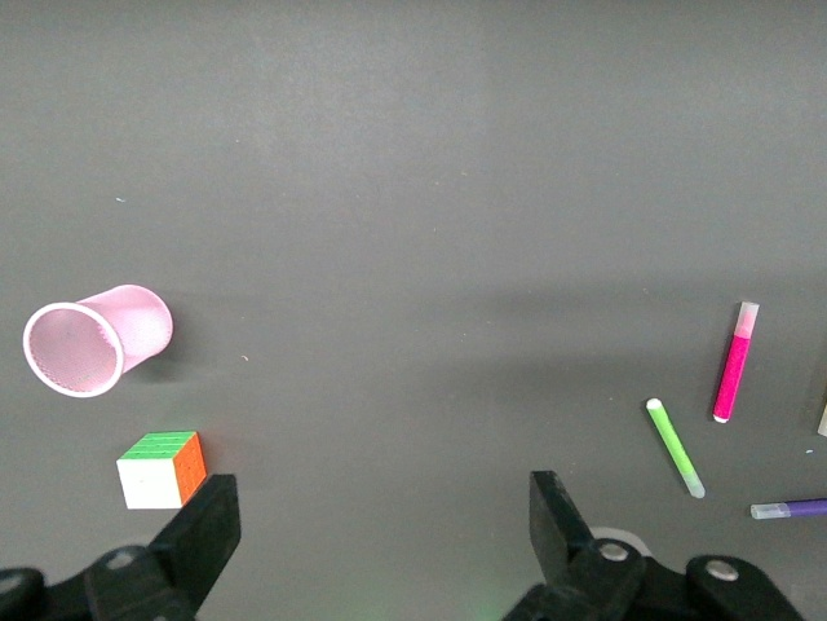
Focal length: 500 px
How would you describe where the pink cup at (82,343) is, relative to the fingers, on all three gripper axes? Give it in cm. Answer in a sentence.
Shift 31.3 centimetres left, 0.8 centimetres up and 31.5 centimetres forward.

How far off is the small colour cube at (162,471) from the hand's fingertips? Give it in cm. Answer in a sentence.
The small colour cube at (162,471) is 44.5 centimetres away.

